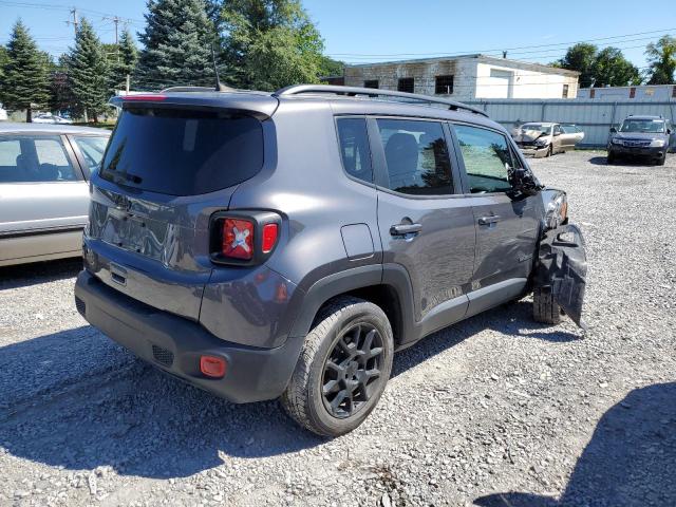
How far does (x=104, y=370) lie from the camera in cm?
364

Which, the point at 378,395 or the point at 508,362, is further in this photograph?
the point at 508,362

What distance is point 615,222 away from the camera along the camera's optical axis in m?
9.73

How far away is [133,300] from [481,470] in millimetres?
2059

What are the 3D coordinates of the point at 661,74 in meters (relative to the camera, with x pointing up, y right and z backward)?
(20.56, 37.17, -59.91)

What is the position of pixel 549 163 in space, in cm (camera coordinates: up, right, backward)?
(365, 855, -2106)

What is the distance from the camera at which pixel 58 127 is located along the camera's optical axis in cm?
580

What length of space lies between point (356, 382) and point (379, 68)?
133 ft

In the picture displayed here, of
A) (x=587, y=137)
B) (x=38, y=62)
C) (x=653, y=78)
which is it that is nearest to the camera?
(x=587, y=137)

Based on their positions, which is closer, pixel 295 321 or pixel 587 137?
pixel 295 321

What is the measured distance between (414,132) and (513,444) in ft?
6.44

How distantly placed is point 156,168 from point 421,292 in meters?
1.70

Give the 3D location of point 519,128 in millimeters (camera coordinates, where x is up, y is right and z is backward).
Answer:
(5791, 8381, -24141)

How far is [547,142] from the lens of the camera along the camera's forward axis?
74.4 feet

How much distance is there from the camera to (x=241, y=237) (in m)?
2.41

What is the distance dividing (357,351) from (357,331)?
120 mm

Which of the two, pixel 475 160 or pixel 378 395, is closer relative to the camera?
pixel 378 395

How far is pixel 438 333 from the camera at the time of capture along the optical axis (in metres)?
4.48

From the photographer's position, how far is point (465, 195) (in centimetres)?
361

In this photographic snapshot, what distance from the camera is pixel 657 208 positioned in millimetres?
11375

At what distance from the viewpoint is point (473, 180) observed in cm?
378

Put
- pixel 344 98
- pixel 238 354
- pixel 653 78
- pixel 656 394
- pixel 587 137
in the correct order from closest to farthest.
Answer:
1. pixel 238 354
2. pixel 344 98
3. pixel 656 394
4. pixel 587 137
5. pixel 653 78

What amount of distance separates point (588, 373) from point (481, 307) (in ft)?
2.94
